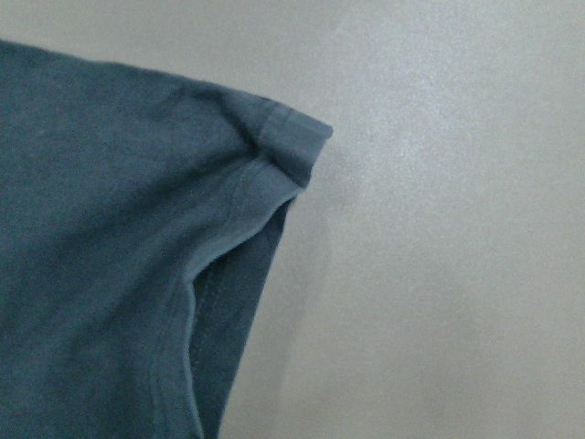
### Find the distance between the spot at pixel [27, 112] and the camera. Round it. Say it as you would aloud.
Sixteen centimetres

### How far back from the lens is the spot at pixel [439, 282]? Round it. Say it as you would aloud.
Seventeen centimetres

### Estimate the camera's range to the spot at pixel [443, 112]. Round it. Say it as you would aloud.
Eighteen centimetres

### Estimate depth: the spot at pixel [168, 142]. Round it. Say it as you would aloud.
Sixteen centimetres

